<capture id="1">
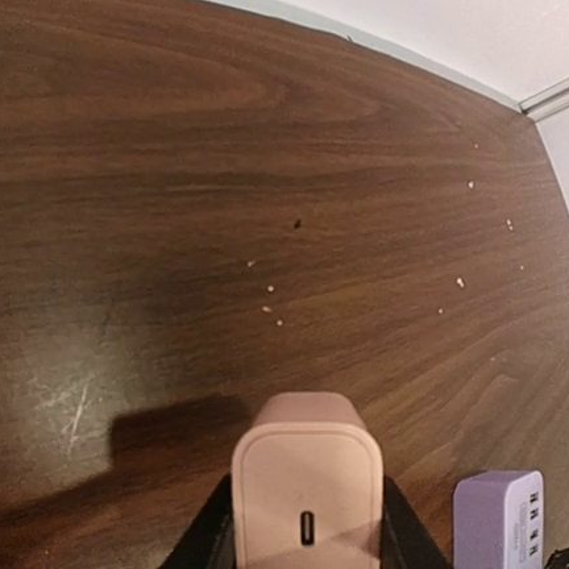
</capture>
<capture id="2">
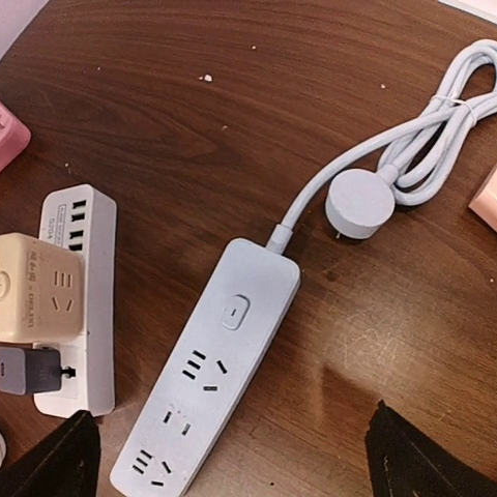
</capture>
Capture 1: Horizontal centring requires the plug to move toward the left.
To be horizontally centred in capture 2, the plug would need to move right.
